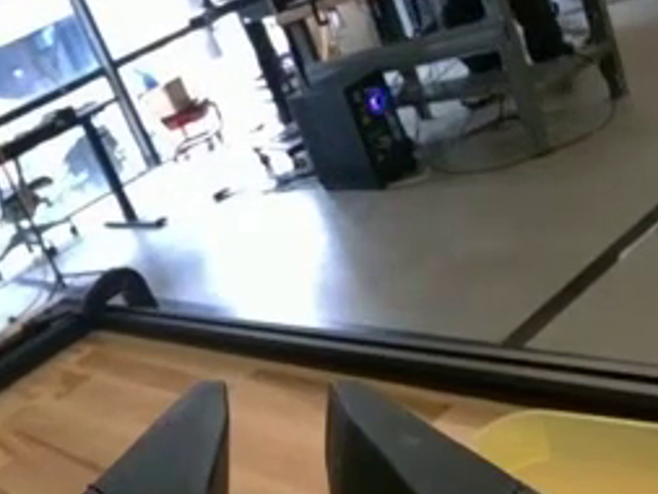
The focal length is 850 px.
Would you say pixel (578, 146) lies more than 2 m from where the camera is? Format: JSON Answer: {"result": true}
Would you say pixel (615, 492) lies more than 0.2 m from where the camera is? Format: JSON Answer: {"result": true}
Would you say pixel (227, 100) lies more than 9.5 m from where the camera is? Format: JSON Answer: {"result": false}
Would you say pixel (630, 235) lies more than 2 m from where the camera is? Format: JSON Answer: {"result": true}
